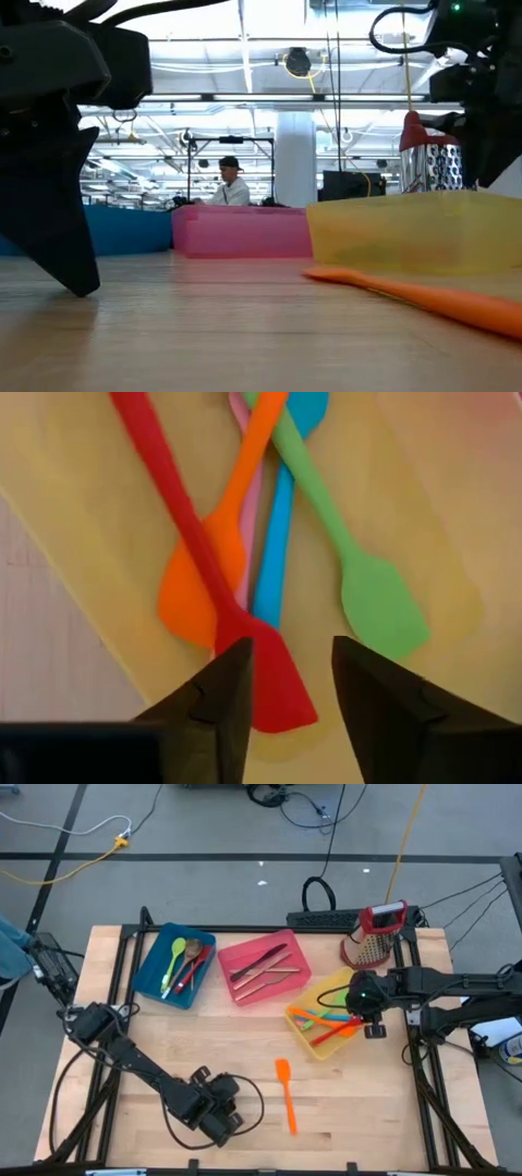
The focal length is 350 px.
L/R offset to the red spatula at [194, 536] from the tips? (Unit: inches)
1.7 inches left

to reach the orange spatula at [218, 539] the gripper should move how much each direction in its frame
(Unit: inches)
1.2 inches left, 0.7 inches up and 3.1 inches forward

Distance from the end of the fingers to the green spatula at [350, 553], please. (Unit: inches)
4.1 inches

